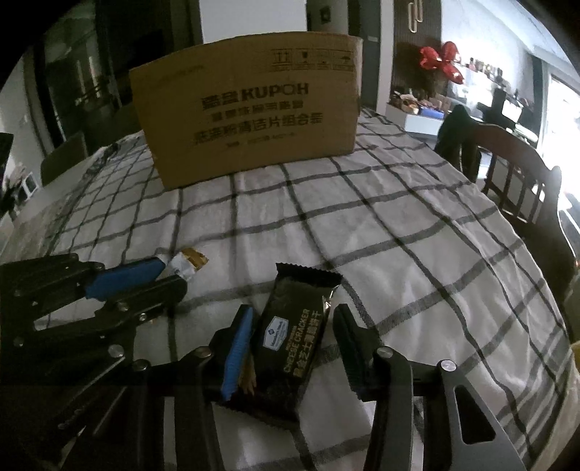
1. Say the depth of pixel (189,313). Measure in m.
~0.129 m.
2. So how much further back is pixel (203,153) than the black cracker pack near (295,333), then? Measure in m.
~0.093 m.
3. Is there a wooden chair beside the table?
Yes, on the right.
4. Is it pixel (218,151) or pixel (185,272) that's closer to the camera?
Pixel (185,272).
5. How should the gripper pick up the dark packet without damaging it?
Close on its sides gently, since squeezing hard could crush whatever is inside.
6. is pixel (468,183) closer than 0.1 m to the camera
(yes/no)
No.
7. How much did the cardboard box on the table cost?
I can't tell what the box cost from this photo.
